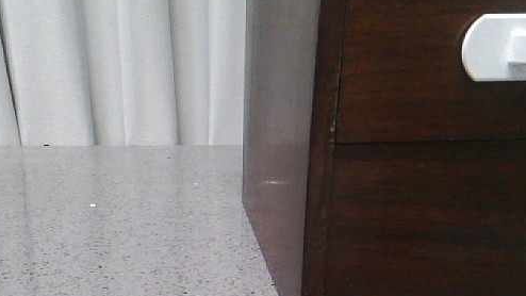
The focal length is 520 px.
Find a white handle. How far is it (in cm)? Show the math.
Pixel: (505, 49)
Endpoints: (505, 14), (505, 81)
Size in pixels = 81 - 14 = 67 px
Actual size ≈ 2.9 cm
Depth = focal length · actual size / size in pixels = 520 · 2.9 / 67 = 22.5 cm
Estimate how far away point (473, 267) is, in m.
0.283
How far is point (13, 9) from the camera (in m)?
0.680
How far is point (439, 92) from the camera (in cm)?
25.0
